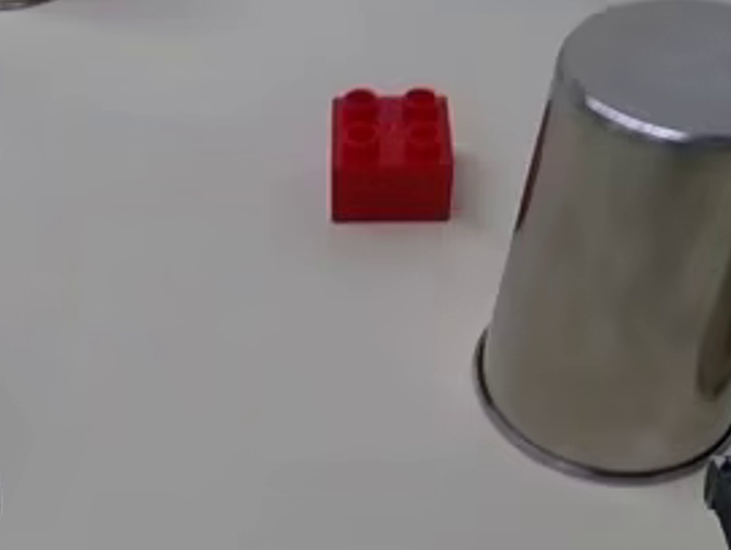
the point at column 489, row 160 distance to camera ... 30.2 centimeters
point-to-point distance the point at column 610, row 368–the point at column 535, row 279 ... 2.3 centimeters
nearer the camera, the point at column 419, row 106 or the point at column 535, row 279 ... The point at column 535, row 279
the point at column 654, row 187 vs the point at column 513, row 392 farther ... The point at column 513, row 392
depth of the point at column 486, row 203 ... 29.0 centimeters
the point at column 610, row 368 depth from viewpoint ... 21.4 centimeters
